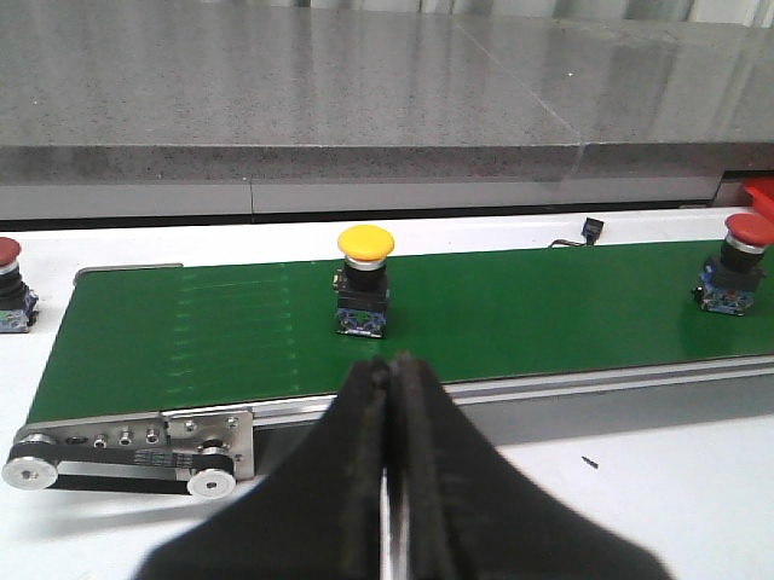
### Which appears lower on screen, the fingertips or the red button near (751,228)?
The fingertips

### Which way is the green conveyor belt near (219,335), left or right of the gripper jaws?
Left

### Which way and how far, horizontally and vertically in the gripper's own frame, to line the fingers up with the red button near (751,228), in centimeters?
Right: 28.1 cm; down: 6.2 cm

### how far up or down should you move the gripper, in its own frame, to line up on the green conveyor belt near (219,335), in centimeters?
Down: 12.0 cm

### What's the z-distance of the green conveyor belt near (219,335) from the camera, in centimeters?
41.7 cm

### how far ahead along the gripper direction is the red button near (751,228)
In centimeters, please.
33.6 cm

